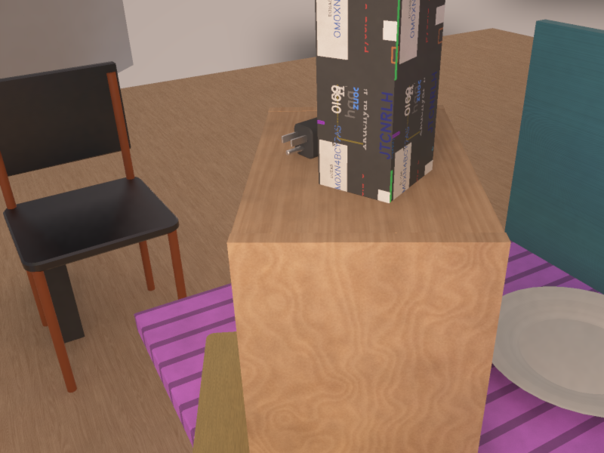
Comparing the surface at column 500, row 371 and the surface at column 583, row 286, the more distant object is the surface at column 583, row 286.
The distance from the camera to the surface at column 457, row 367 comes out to 46.4 cm.
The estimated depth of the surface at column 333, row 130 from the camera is 46.8 cm.
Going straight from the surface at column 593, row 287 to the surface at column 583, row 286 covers 17.4 cm.
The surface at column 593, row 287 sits 95.3 cm from the camera.
